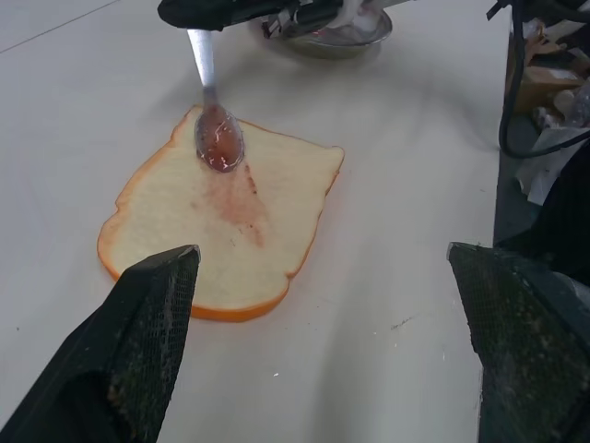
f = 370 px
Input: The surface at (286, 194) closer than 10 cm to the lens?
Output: no
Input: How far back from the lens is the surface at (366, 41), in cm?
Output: 33.9 cm
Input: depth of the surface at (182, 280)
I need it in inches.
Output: 3.4 in
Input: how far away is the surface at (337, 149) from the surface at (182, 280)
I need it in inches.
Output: 7.3 in
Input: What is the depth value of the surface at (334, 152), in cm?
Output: 24.6 cm
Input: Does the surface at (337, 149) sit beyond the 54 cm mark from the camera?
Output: no
